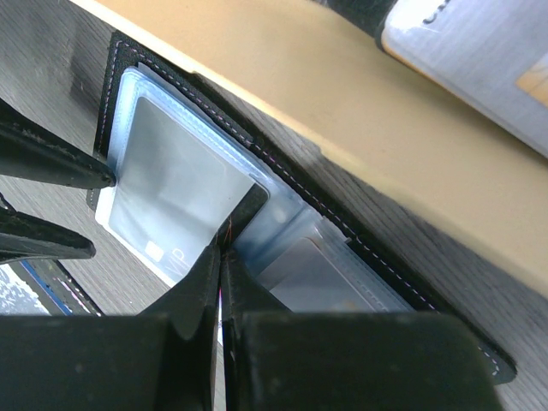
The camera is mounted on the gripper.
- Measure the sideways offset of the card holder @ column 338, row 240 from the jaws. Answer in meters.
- Right by 0.037 m.
